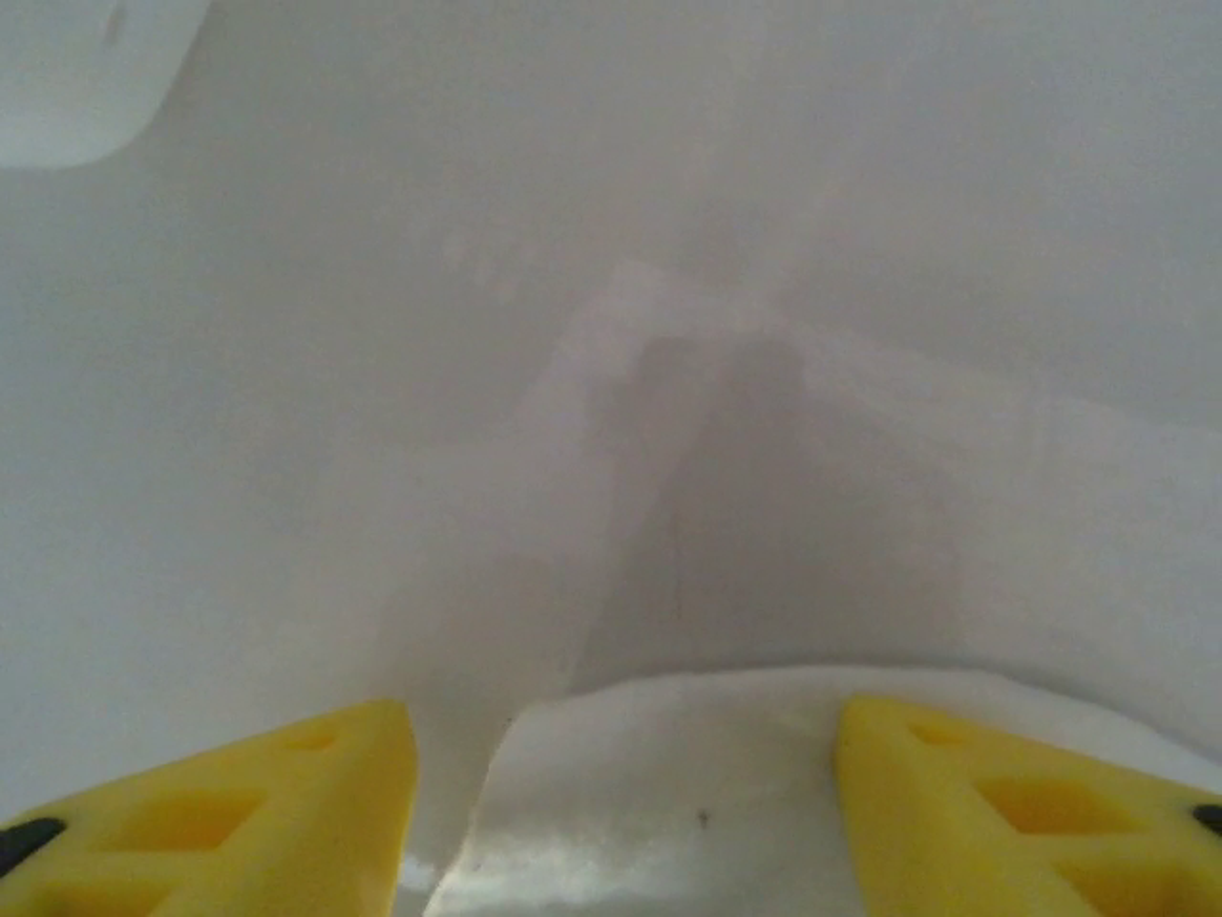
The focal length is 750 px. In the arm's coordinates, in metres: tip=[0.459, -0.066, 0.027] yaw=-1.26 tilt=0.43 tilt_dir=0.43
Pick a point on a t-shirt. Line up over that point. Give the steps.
T-shirt: at (726, 784)
Where the gripper would land: (625, 731)
Gap right in the picture ~ 0.013 m
Gap up in the picture ~ -0.007 m
Picture right, in the arm's axes = (cos(yaw), sin(yaw)) = (cos(-1.26), sin(-1.26)) = (0.306, -0.952)
Picture up, in the arm's axes = (-sin(yaw), cos(yaw)) = (0.952, 0.306)
Move = gap right * picture right + gap up * picture up = 0.013 * (0.306, -0.952) + (-0.007) * (0.952, 0.306) = (-0.003, -0.015) m
Goal = tip + move = (0.459, -0.066) + (-0.003, -0.015) = (0.456, -0.081) m
Length of the move = sqrt((-0.003)**2 + (-0.015)**2) = 0.015 m
Lined up to begin with (within 0.02 m)? 0.015 < 0.02, so yes
